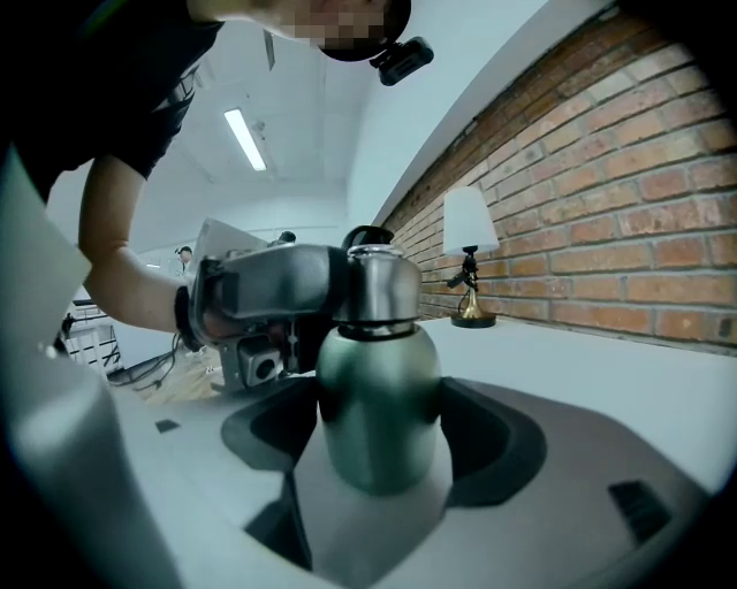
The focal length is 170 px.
Q1. Where in the image can you see a green travel cup? If something is missing from the image, reply 'NOT_FOUND'.
A1. (379,397)

Q2. Can you tell me whether pixel (420,337) or pixel (501,278) is closer to the camera?
A2. pixel (420,337)

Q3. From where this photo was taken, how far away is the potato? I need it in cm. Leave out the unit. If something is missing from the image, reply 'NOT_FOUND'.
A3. NOT_FOUND

